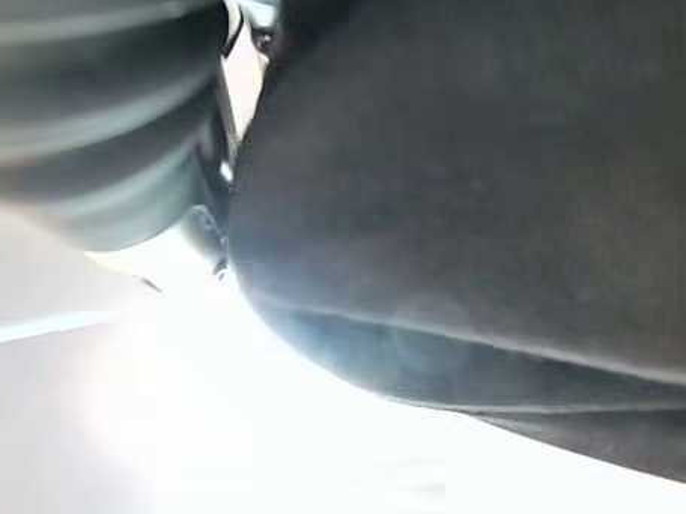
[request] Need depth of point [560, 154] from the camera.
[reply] The depth is 9.0 cm.
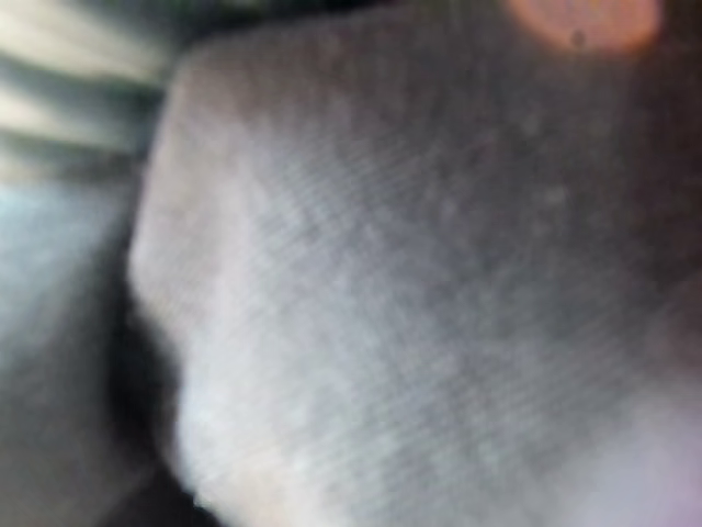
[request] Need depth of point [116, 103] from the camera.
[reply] The depth is 5.4 cm.
